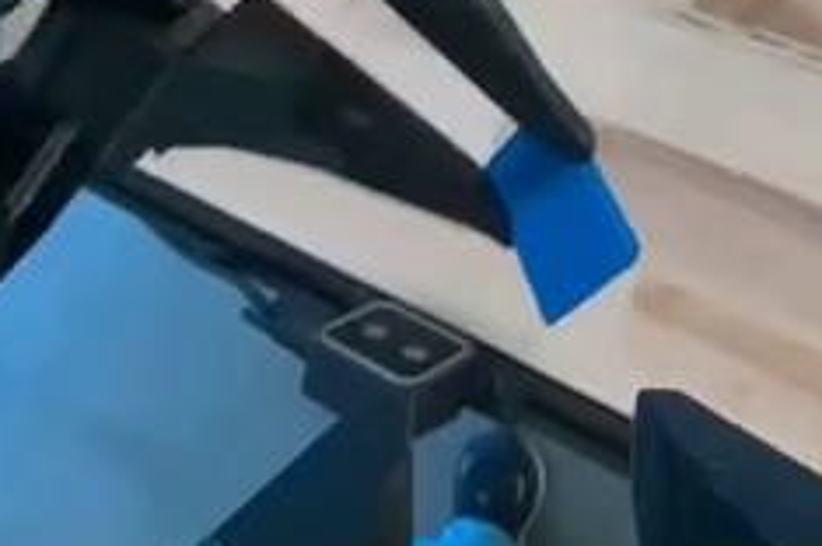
Q1. 0.03 metres wide hole, the blue eraser @ [571, 236] pass or not
(A) Yes
(B) No
A1. (A) Yes

